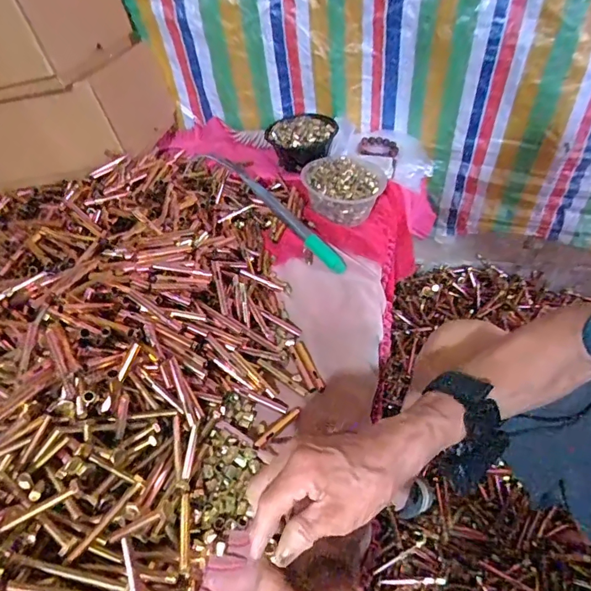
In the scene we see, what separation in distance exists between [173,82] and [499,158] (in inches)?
32.37

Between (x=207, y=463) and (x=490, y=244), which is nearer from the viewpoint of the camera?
(x=207, y=463)

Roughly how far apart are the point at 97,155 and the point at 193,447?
695 millimetres

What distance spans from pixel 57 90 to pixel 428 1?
73.6cm

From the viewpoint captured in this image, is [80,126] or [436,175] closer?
[80,126]

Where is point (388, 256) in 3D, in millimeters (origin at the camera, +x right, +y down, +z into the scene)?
(170, -73, 791)

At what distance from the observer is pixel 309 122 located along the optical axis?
3.233ft

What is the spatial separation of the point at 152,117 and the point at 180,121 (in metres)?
0.073

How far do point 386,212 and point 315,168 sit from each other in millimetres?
180

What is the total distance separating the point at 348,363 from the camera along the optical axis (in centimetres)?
61.2

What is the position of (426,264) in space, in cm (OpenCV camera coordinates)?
(41.5, -9.7, 136.6)

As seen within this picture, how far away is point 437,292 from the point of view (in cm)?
119.8

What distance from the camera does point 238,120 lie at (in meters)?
1.119

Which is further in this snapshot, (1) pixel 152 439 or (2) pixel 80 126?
(2) pixel 80 126

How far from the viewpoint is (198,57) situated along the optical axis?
1007 mm

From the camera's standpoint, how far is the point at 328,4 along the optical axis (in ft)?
2.950

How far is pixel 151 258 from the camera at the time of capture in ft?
1.969

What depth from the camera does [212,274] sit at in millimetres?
624

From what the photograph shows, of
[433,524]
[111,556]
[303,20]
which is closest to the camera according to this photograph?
[111,556]

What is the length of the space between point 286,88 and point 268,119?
0.108 meters

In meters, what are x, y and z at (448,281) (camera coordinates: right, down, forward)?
(0.434, -0.040, 1.223)

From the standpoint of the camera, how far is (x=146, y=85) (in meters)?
1.090

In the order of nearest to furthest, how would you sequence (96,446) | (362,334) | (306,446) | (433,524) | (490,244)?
(306,446) → (96,446) → (362,334) → (433,524) → (490,244)
